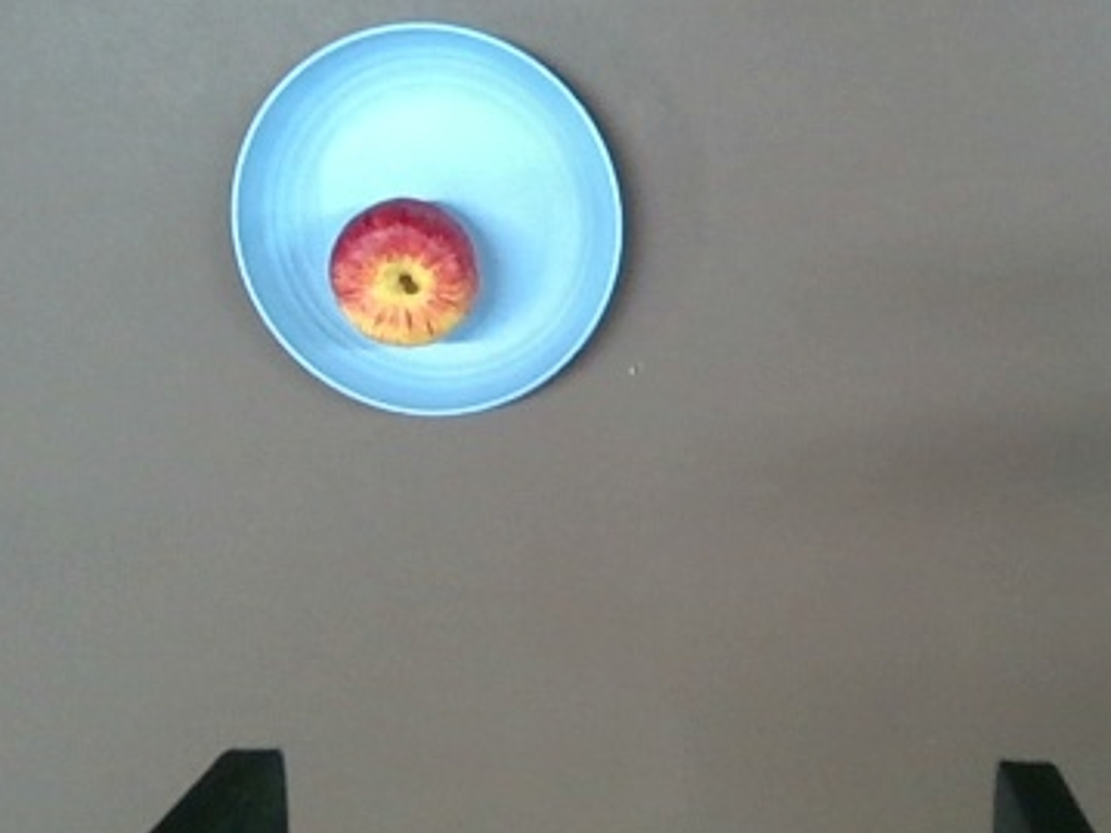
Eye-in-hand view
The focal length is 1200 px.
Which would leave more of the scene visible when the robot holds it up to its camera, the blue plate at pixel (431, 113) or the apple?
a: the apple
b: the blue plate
a: the apple
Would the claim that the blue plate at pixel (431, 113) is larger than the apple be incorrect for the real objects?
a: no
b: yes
a: no
